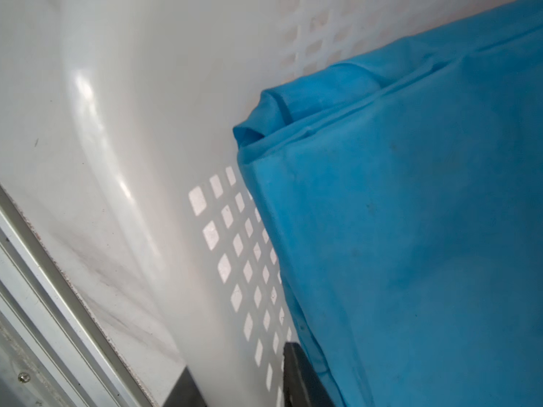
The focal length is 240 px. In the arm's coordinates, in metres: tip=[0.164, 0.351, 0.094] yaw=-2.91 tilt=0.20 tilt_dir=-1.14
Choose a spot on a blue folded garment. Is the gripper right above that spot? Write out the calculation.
Blue folded garment: pixel (438, 226)
Where the gripper would land: (255, 264)
Offset right in the image ≈ 0.096 m
Offset up in the image ≈ 0.037 m
Image right, in the arm's axes = (cos(yaw), sin(yaw)) = (cos(-2.91), sin(-2.91)) = (-0.973, -0.230)
Image up, in the arm's axes = (-sin(yaw), cos(yaw)) = (0.230, -0.973)
Move = offset right * image right + offset up * image up = 0.096 * (-0.973, -0.230) + 0.037 * (0.230, -0.973) = (-0.085, -0.058) m
New position = tip + move = (0.164, 0.351) + (-0.085, -0.058) = (0.079, 0.293) m
Distance to move = sqrt((-0.085)^2 + (-0.058)^2) = 0.103 m
Lined up (within 0.02 m)? 0.103 >= 0.02, so no
